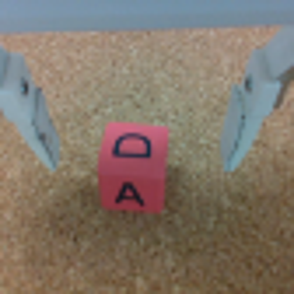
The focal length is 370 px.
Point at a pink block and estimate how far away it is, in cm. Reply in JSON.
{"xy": [138, 169], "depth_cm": 17.8}
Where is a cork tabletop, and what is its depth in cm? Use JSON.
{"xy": [159, 253], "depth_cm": 19.4}
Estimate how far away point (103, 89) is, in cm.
27.3
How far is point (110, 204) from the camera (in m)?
0.20
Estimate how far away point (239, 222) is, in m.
0.21
